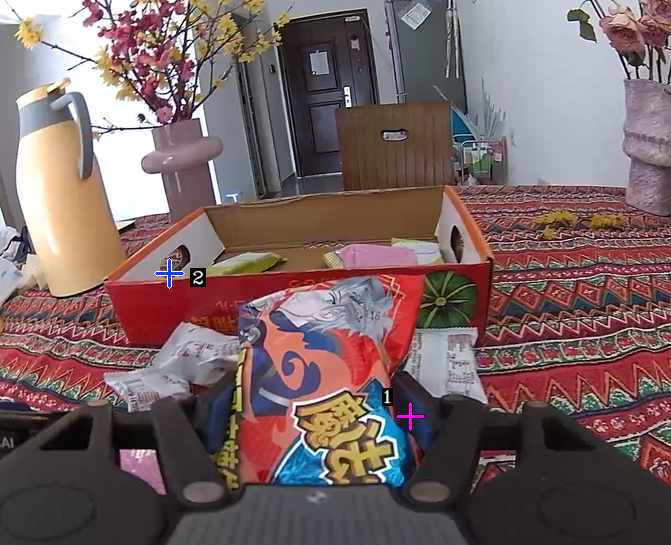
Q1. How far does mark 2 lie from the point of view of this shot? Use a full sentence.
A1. From the viewpoint of this photo, mark 2 is 39.8cm away.

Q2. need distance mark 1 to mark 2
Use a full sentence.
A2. A straight line from mark 1 to mark 2 would be 36.1cm long.

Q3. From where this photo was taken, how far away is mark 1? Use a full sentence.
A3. From the viewpoint of this photo, mark 1 is 10.3cm away.

